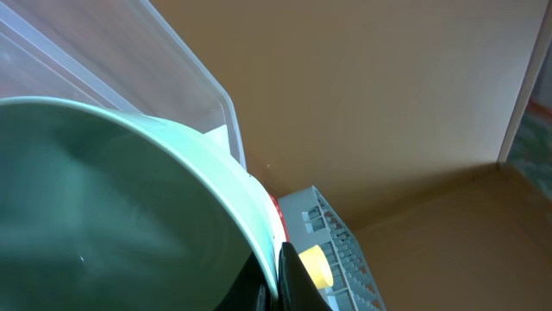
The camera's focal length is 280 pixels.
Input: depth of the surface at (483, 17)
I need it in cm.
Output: 63.0 cm
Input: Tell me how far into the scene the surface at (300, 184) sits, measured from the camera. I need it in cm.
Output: 92.4 cm
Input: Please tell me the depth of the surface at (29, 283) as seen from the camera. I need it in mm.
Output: 109 mm
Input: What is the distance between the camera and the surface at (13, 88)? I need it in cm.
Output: 22.9 cm
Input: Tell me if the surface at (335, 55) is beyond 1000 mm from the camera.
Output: no
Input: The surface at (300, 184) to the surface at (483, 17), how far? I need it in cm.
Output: 63.7 cm
